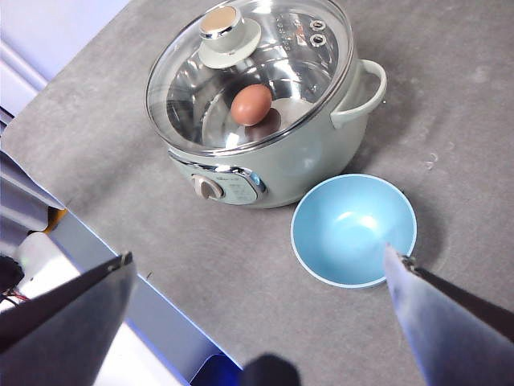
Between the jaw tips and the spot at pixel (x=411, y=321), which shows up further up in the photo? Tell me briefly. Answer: In the photo, the jaw tips appear further up.
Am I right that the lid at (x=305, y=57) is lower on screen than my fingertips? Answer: No.
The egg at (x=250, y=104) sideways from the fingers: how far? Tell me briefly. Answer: Something like 1.4 cm to the left.
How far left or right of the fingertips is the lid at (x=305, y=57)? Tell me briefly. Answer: Around 5.4 cm to the right.
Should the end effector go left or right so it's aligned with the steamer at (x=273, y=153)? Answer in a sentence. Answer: It's right for the steamer at (x=273, y=153).
